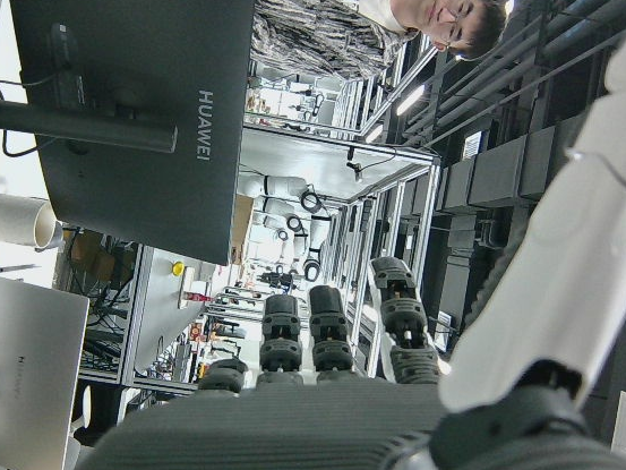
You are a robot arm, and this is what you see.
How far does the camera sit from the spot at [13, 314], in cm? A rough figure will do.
Approximately 87 centimetres
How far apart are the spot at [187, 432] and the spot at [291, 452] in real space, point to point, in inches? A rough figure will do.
Approximately 1 inch
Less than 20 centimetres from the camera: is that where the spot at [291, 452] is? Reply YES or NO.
YES
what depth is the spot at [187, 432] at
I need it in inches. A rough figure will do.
Approximately 5 inches
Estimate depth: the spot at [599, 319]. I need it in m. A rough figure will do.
Approximately 0.10 metres
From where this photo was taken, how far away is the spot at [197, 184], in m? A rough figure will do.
Approximately 0.75 metres
